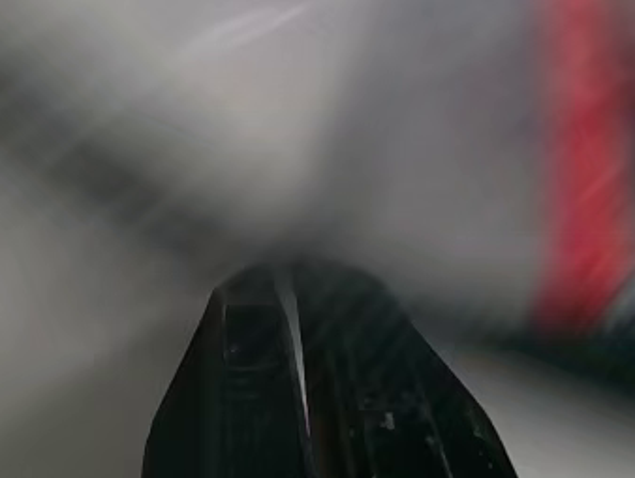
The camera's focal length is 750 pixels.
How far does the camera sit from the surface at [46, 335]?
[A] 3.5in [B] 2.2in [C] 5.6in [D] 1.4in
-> A
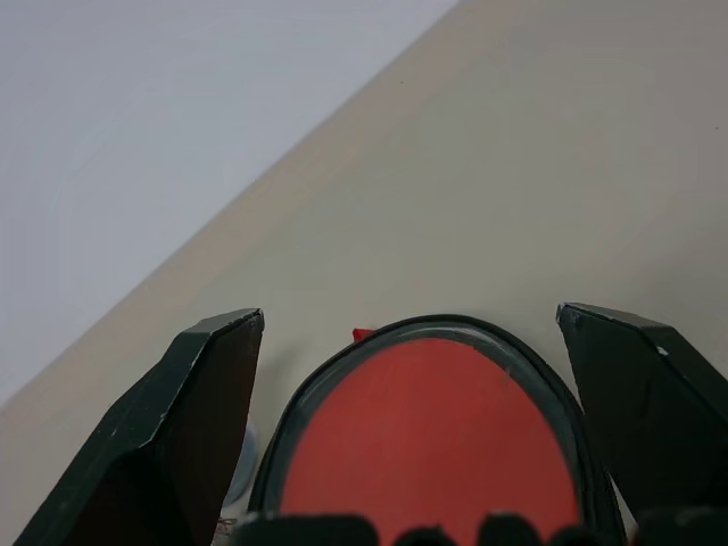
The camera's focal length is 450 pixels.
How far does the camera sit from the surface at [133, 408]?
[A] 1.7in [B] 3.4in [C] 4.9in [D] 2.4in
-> D
